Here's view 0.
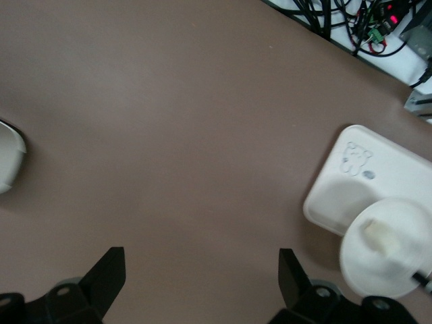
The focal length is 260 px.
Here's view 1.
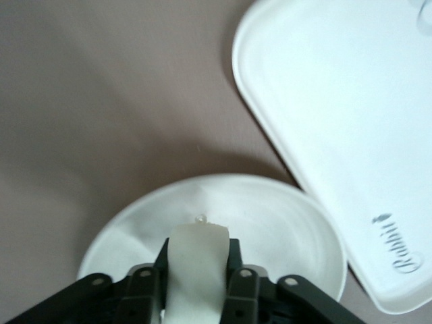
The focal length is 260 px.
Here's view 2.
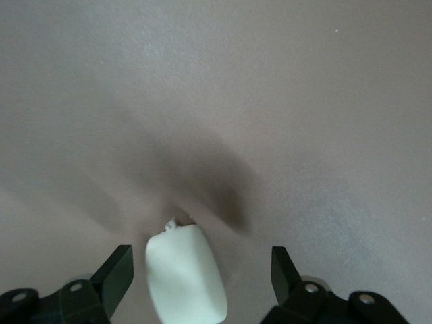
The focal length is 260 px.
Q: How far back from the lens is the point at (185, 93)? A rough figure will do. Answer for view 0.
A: ~0.50 m
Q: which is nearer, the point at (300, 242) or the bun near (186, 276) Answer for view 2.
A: the bun near (186, 276)
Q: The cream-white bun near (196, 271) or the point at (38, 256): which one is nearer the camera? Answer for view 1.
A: the cream-white bun near (196, 271)
